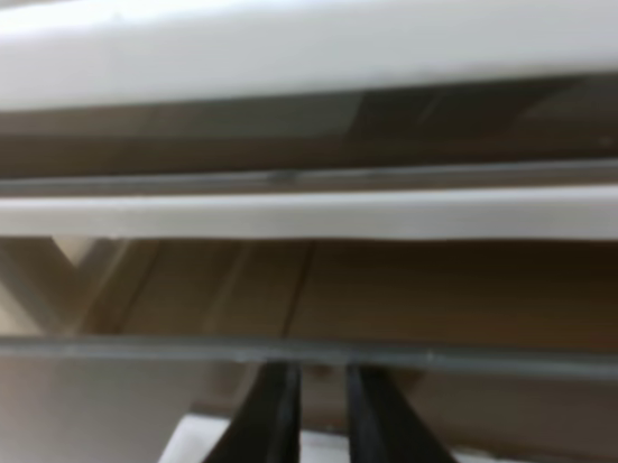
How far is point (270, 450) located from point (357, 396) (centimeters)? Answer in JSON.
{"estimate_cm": 2.1}
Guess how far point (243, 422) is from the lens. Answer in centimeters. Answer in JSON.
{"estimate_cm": 9.5}
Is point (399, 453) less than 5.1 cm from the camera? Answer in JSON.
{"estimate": false}
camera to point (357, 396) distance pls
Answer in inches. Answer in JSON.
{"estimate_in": 4.1}
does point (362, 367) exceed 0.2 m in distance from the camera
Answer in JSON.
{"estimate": false}
